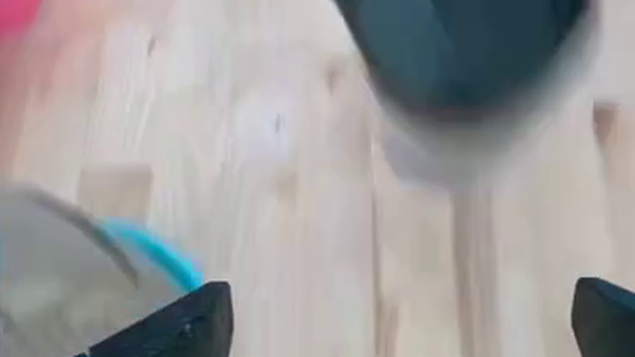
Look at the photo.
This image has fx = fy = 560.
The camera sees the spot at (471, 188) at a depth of 33.9 centimeters.
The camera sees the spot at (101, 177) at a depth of 36.9 centimeters.
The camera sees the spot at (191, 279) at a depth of 32.8 centimeters.
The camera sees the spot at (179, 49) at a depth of 40.1 centimeters.
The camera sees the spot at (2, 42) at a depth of 42.0 centimeters.
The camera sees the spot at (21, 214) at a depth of 20.3 centimeters.
